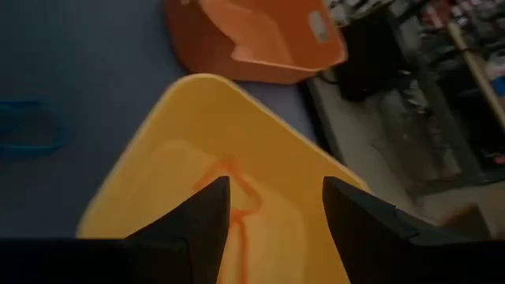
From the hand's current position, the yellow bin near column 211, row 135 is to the left.
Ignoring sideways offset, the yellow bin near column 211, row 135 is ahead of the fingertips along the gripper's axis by 11.5 cm.
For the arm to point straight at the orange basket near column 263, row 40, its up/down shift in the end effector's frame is 6.4 cm up.
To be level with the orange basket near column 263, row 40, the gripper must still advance 29.1 cm.
